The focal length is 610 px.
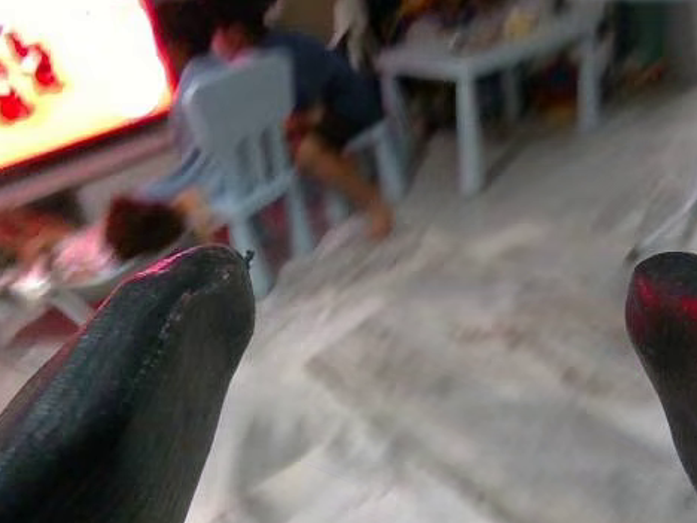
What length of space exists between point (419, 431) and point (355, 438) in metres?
0.131

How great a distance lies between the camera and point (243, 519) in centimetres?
114.7

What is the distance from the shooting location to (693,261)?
0.285 ft

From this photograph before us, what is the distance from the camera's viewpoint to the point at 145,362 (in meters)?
0.069

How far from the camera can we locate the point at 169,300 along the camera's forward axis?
7.7 cm

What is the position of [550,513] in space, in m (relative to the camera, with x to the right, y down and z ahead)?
(0.339, 0.423, 1.004)

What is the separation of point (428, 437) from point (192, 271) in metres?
1.179

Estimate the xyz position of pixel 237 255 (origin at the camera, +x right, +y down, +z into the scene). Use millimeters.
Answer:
(-19, -1, 110)

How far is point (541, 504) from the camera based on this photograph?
3.347 ft

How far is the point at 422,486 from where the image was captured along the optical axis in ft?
3.642

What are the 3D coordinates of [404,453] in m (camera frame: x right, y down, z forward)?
(0.109, 0.372, 1.183)

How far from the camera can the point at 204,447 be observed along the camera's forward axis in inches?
3.45

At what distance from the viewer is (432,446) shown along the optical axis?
1179 millimetres

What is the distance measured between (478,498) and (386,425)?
25.7cm

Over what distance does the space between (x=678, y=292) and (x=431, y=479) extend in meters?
1.110

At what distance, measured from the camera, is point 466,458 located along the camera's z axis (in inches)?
44.71

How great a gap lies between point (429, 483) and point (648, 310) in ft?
3.594
